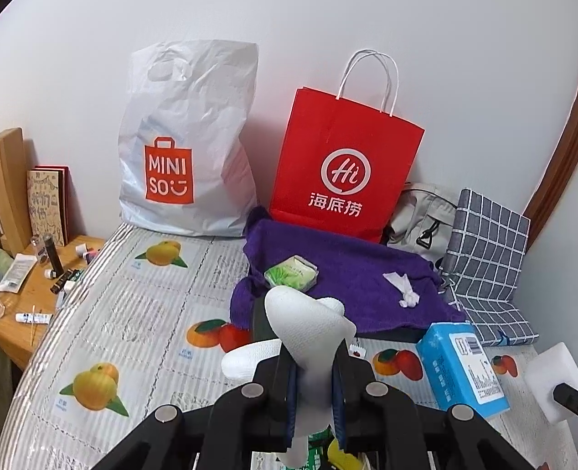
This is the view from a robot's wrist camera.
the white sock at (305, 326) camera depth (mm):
90
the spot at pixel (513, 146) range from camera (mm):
515
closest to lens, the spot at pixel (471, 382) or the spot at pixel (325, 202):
spot at pixel (471, 382)
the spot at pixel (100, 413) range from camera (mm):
198
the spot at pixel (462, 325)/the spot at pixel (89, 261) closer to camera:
spot at pixel (462, 325)
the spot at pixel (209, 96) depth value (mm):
334
